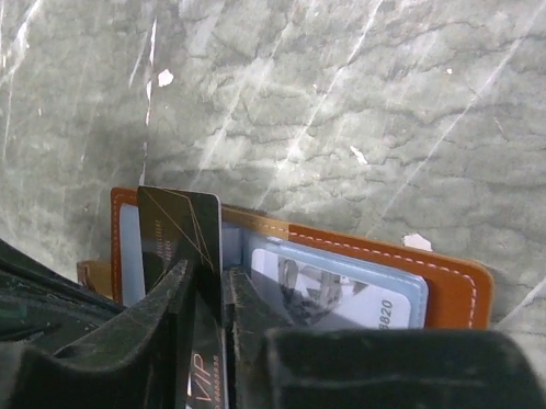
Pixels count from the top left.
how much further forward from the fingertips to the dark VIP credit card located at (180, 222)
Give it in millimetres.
16 mm
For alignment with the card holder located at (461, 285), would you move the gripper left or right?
Right
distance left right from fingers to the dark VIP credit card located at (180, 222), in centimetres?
Left by 1.4 cm
